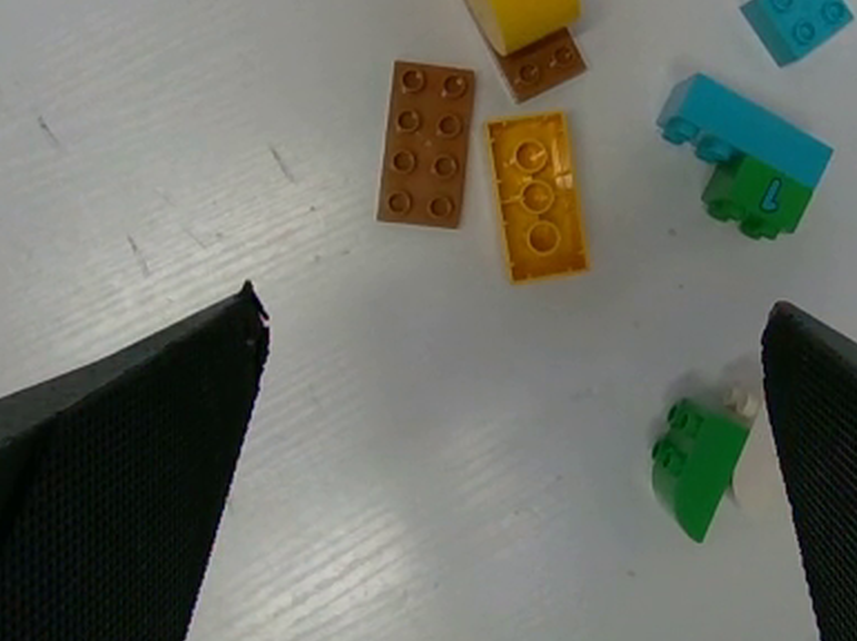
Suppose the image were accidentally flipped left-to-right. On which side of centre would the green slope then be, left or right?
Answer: left
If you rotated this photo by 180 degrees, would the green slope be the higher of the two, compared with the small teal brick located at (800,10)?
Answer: yes
